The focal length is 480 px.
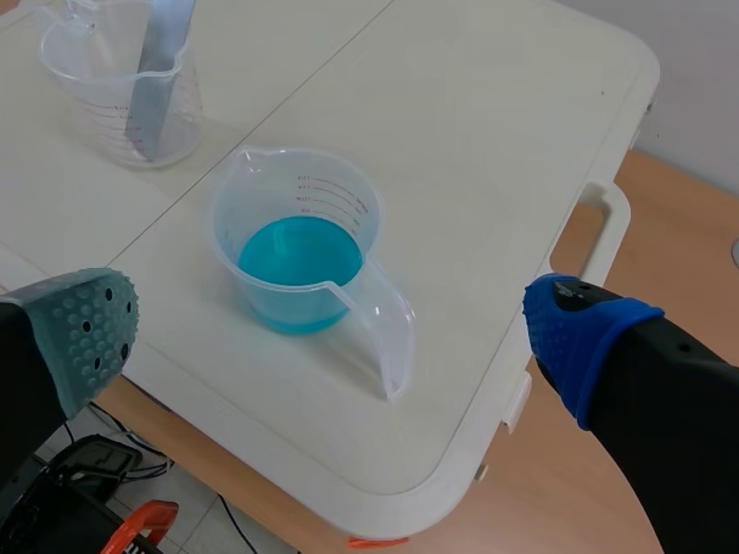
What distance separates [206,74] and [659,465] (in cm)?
44.2

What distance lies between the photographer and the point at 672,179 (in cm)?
71.4

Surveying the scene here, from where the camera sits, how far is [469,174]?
15.20 inches

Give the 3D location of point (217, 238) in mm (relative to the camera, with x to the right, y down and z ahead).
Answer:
(-80, -20, 250)

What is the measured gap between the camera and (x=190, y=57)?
317mm

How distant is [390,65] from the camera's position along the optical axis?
441 mm

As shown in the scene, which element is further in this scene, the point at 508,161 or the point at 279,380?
the point at 508,161

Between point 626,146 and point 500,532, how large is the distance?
386 mm

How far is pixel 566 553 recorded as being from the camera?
46.4 centimetres

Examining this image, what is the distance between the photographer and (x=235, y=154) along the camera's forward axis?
376mm

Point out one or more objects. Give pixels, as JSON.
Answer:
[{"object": "blue beaker", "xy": [296, 251]}]

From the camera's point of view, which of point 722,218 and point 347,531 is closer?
point 347,531

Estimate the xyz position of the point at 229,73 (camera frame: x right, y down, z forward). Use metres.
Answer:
(-0.123, -0.179, 0.419)

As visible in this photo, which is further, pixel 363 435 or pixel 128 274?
pixel 128 274

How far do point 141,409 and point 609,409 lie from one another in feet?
1.668

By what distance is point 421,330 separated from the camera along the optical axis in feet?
1.044

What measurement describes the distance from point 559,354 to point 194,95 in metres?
0.329

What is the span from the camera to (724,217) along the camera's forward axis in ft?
2.259
